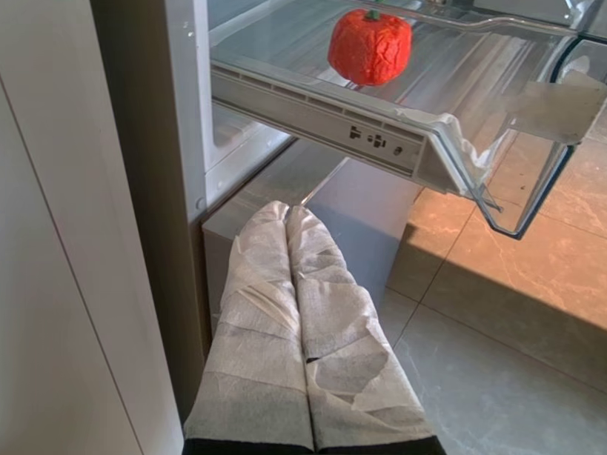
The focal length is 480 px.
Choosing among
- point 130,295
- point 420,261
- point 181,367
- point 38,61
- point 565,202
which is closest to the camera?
point 38,61

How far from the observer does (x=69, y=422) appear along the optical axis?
1.337 feet

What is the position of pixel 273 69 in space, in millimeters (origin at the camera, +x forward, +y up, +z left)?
(399, 128, 27)

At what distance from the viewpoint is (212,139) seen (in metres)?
0.401

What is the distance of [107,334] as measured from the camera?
406 millimetres

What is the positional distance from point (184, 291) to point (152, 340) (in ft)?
0.217

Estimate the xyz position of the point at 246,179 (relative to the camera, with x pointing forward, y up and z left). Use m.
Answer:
(0.479, 0.047, 0.059)

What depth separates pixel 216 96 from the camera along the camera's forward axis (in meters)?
0.426

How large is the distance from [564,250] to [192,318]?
4.749 ft

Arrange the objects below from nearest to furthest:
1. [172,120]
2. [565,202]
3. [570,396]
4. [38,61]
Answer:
[38,61]
[172,120]
[570,396]
[565,202]

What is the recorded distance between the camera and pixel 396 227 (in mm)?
985

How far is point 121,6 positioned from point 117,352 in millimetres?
297

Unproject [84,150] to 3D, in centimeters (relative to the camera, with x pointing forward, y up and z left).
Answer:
(30.1, 5.0, 14.2)

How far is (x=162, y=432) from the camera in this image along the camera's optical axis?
603 mm

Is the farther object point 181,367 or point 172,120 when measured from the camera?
point 181,367

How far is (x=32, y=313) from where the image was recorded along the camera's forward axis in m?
0.315

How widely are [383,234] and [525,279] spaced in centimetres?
81.9

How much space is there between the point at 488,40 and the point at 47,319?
0.592 meters

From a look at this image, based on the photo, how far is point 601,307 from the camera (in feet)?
4.814

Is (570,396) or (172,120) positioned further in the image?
(570,396)

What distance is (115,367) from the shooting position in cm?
44.0

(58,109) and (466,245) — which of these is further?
(466,245)
